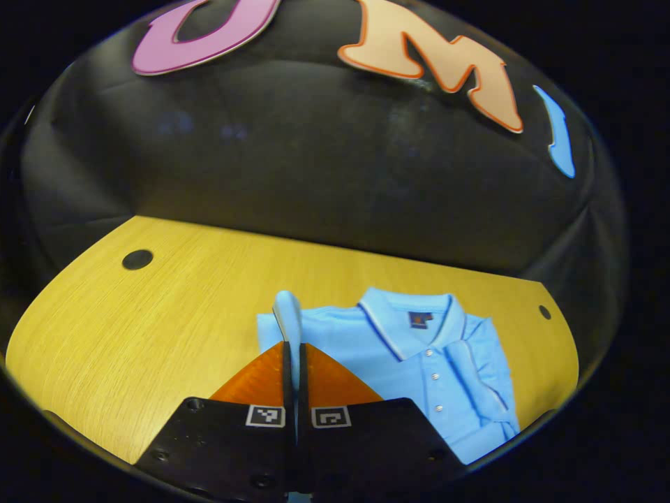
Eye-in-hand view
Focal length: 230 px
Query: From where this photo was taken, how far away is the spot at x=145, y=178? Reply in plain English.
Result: From the look of it, the spot at x=145, y=178 is 24.7 cm from the camera.
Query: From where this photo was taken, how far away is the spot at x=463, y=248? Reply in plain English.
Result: From the look of it, the spot at x=463, y=248 is 37.2 cm from the camera.
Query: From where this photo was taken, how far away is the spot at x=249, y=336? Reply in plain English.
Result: From the look of it, the spot at x=249, y=336 is 19.1 cm from the camera.
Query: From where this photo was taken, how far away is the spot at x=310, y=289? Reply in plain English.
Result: From the look of it, the spot at x=310, y=289 is 26.8 cm from the camera.
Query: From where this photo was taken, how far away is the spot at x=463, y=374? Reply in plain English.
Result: From the look of it, the spot at x=463, y=374 is 17.3 cm from the camera.
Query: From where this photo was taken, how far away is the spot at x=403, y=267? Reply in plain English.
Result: From the look of it, the spot at x=403, y=267 is 35.3 cm from the camera.
